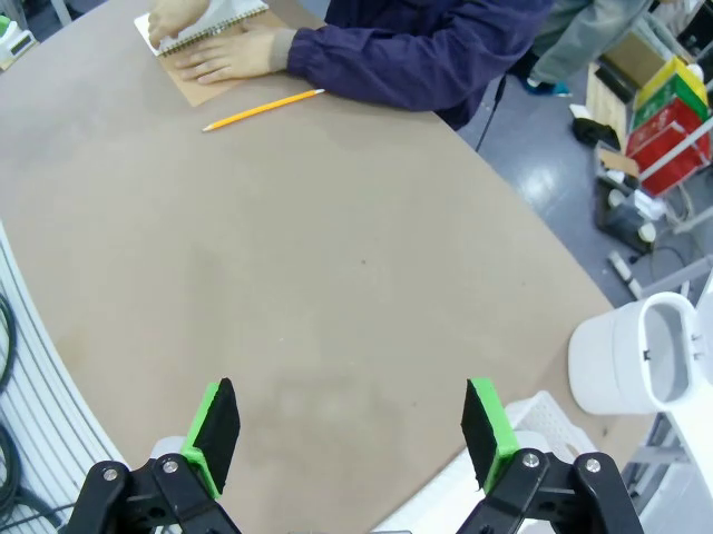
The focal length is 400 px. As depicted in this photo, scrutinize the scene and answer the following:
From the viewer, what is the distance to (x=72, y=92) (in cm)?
48.7

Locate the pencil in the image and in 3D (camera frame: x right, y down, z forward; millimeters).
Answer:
(262, 109), at (-128, -226, 505)

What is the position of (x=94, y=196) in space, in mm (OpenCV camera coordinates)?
(-344, -105, 445)

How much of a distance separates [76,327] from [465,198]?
1.695 ft

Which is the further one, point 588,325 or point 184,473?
point 588,325

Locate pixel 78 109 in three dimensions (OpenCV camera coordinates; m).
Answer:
(-0.429, -0.258, 0.480)

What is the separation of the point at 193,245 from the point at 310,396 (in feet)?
0.72

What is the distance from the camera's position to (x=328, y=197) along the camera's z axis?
486 millimetres

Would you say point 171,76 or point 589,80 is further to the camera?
point 589,80

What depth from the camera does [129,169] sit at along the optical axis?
463 mm

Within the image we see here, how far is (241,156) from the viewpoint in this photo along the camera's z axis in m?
0.49

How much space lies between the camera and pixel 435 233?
492 mm

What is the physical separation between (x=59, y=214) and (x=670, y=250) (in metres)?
2.40

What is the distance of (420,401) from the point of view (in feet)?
1.41

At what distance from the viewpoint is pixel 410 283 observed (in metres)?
0.47

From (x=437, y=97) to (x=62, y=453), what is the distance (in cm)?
77.0

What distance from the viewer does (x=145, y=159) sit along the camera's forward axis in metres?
0.47

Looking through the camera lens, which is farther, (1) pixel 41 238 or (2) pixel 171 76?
(2) pixel 171 76
